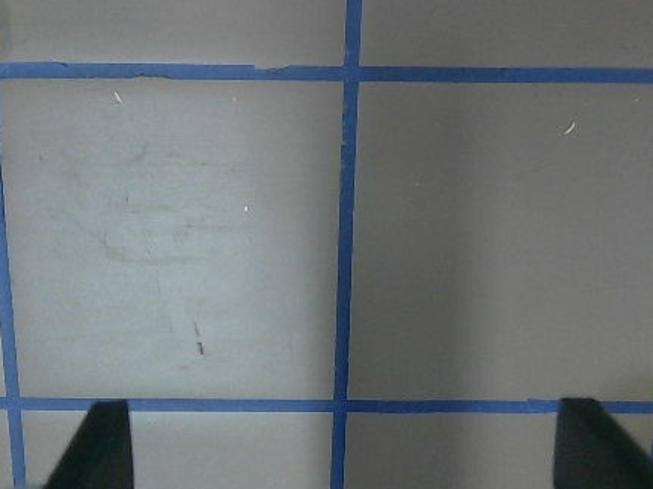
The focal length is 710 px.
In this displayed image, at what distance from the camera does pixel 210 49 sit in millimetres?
458

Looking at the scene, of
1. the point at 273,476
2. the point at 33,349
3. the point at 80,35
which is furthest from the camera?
the point at 273,476

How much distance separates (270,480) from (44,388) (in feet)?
0.593

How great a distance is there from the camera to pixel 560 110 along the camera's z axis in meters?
0.481

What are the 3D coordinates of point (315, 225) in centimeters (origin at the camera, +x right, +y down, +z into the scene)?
(-0.8, -1.3, 48.9)

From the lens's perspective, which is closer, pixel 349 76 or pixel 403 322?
pixel 349 76

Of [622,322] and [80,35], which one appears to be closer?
[80,35]

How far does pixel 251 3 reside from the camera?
453 mm

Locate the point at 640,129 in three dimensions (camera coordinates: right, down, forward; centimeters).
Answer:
(21.1, -7.8, 48.7)

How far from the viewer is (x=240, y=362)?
508mm

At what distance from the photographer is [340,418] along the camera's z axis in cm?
52.3

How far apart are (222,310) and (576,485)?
38.3 centimetres

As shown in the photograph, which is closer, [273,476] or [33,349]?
[33,349]

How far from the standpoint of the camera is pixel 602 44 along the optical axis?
47.2 centimetres

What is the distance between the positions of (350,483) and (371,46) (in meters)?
0.319

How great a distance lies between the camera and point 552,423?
0.533 m

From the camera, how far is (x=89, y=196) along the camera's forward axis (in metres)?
0.475

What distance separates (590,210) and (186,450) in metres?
0.338

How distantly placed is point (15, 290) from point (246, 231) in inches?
6.63

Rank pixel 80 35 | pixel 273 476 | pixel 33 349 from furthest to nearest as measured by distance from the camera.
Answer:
1. pixel 273 476
2. pixel 33 349
3. pixel 80 35

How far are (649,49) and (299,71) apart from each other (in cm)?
23.1

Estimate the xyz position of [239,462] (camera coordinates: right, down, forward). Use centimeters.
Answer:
(-6.6, 16.3, 52.6)

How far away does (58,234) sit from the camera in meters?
0.479
